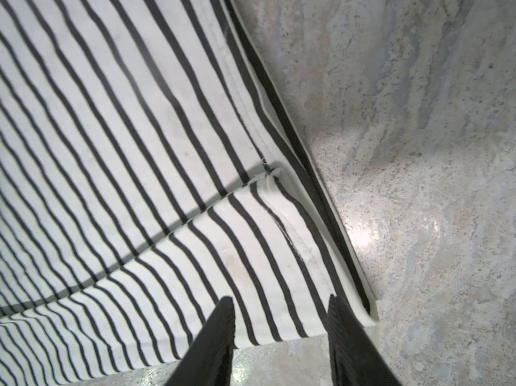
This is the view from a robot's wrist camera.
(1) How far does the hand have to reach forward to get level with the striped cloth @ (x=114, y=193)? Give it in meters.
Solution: 0.093
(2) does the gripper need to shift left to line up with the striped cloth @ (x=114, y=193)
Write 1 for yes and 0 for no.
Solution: 1
